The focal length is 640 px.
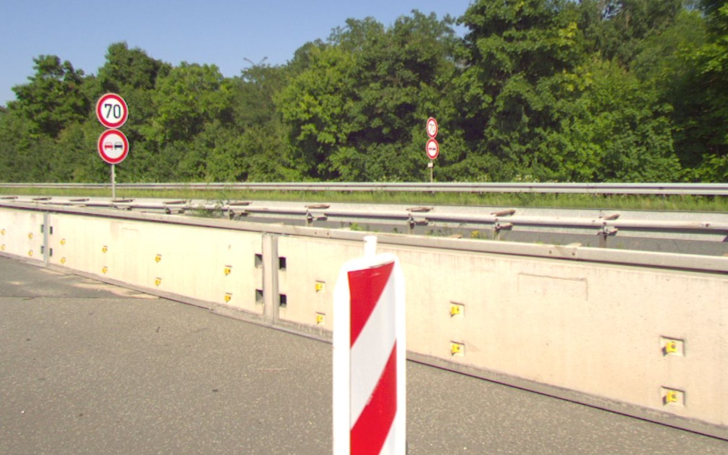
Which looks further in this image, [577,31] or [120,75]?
[120,75]

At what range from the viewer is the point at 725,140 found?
20.2 metres

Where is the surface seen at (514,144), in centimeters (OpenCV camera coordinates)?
(572, -309, 2415)

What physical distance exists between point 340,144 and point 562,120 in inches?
527

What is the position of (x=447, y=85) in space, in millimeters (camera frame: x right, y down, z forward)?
(3926, -6511, 29634)

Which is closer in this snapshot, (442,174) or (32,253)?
(32,253)

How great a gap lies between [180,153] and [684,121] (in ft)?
93.8

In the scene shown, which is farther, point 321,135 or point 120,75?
point 120,75

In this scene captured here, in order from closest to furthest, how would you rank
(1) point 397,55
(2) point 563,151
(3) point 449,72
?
(2) point 563,151
(3) point 449,72
(1) point 397,55

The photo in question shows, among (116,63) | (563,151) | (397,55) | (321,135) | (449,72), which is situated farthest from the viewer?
(116,63)

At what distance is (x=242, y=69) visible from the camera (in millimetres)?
69163

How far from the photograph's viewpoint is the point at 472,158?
2553 cm

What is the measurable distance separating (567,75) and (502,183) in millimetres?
4942

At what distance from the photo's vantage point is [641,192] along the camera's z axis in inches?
743

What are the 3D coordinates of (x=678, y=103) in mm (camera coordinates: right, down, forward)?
(10826, -4145, 21834)

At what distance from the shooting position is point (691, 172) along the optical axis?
2149 centimetres

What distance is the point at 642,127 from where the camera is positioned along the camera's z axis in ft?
71.5

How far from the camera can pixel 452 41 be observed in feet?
83.1

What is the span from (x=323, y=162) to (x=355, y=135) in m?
2.50

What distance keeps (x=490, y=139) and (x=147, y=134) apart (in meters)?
23.0

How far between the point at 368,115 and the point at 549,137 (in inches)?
333

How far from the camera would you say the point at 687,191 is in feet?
59.1

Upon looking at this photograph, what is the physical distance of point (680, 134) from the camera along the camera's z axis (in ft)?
70.2
